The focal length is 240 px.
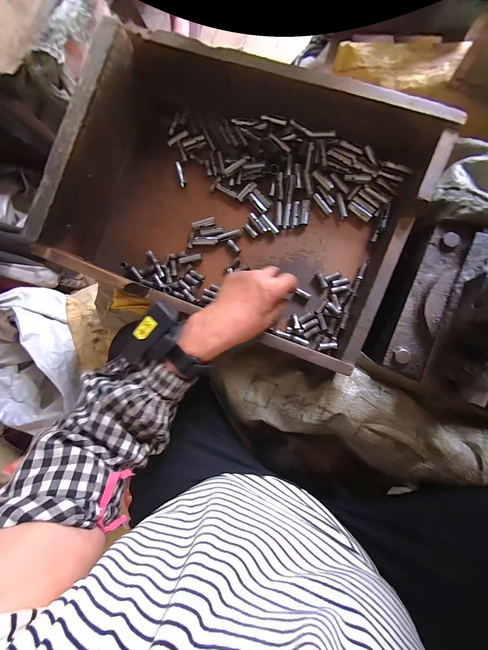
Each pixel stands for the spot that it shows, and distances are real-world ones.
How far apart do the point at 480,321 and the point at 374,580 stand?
0.288 meters

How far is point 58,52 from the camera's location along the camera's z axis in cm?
53.6

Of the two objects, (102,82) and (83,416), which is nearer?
(83,416)

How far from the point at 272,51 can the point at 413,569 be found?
55.08 inches

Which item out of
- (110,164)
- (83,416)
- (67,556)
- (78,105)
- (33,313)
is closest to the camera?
(67,556)

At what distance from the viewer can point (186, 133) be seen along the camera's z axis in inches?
15.47

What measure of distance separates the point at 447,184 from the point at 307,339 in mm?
275

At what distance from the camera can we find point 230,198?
0.390 meters

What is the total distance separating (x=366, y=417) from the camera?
0.344m

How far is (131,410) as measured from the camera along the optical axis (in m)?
0.255

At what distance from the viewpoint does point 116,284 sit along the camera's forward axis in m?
0.312

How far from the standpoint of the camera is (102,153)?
0.349 m

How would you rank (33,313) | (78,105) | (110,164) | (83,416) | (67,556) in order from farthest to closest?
(33,313) > (110,164) > (78,105) > (83,416) > (67,556)

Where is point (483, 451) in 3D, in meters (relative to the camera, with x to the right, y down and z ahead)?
(0.315, 0.167, 0.317)

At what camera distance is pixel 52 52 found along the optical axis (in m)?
0.532

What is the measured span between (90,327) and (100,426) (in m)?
0.414

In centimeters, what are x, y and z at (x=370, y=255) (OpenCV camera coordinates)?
(19.0, -10.5, 36.3)

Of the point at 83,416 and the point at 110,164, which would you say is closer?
the point at 83,416

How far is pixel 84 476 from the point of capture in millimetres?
228

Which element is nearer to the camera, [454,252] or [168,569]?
[168,569]

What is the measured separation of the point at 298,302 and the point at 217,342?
171 mm

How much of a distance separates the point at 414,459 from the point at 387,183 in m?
0.403

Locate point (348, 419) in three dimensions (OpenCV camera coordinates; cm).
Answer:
(15.0, 13.5, 34.6)
